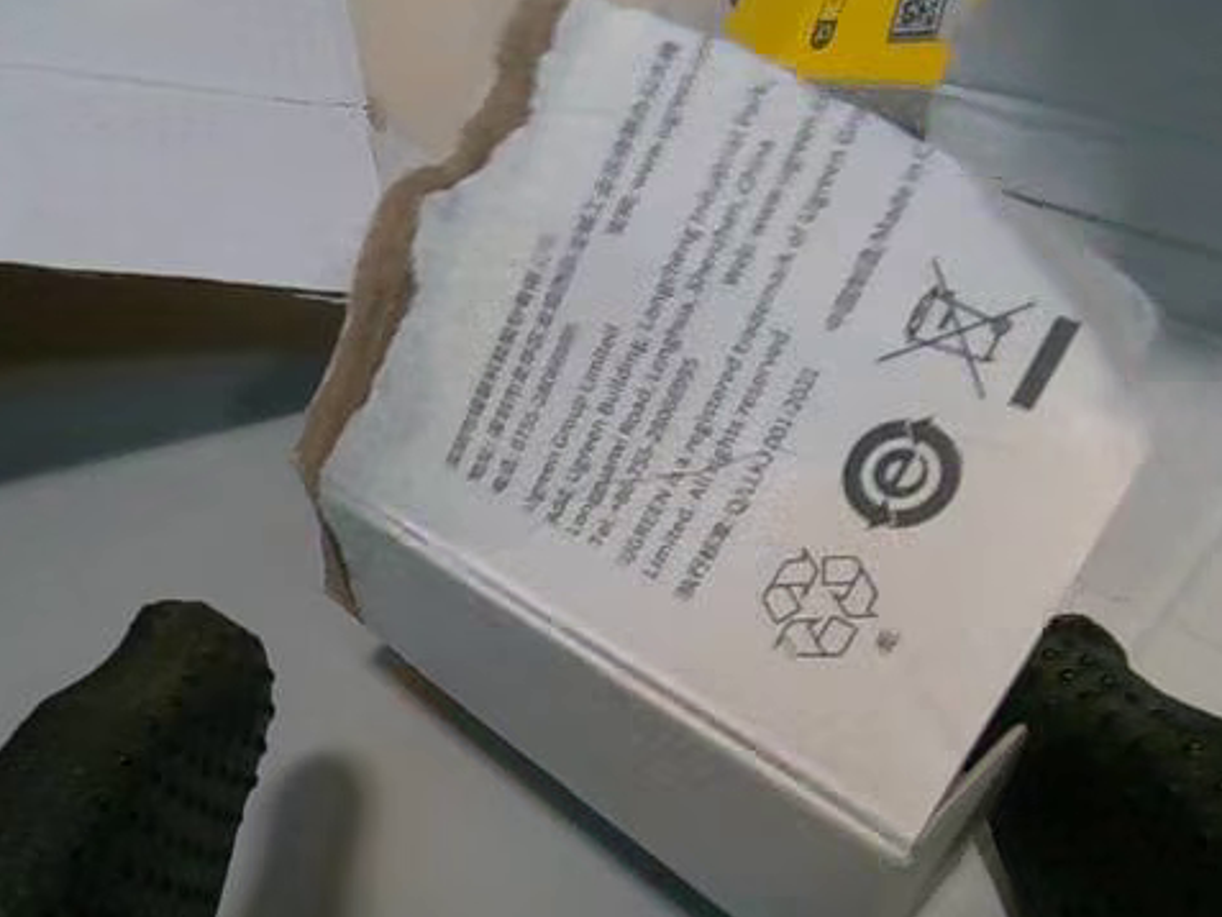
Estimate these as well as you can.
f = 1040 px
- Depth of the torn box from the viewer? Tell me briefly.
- Maybe 3.0 in.
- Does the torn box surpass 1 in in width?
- Yes
